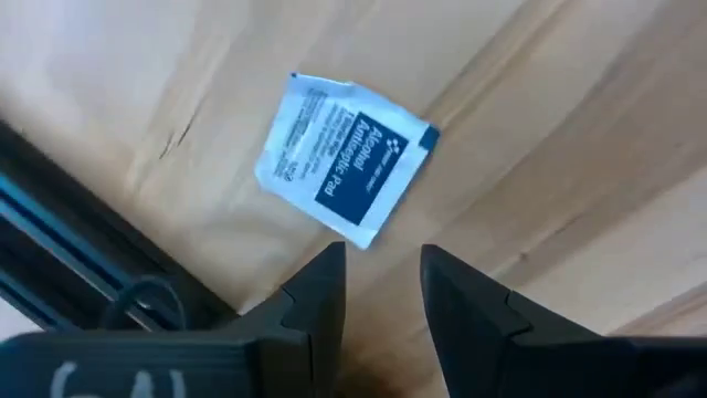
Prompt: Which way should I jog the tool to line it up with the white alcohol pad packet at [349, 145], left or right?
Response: left

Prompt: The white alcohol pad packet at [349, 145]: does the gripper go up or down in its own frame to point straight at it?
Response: up

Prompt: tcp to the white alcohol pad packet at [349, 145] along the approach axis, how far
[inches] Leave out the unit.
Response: 0.9

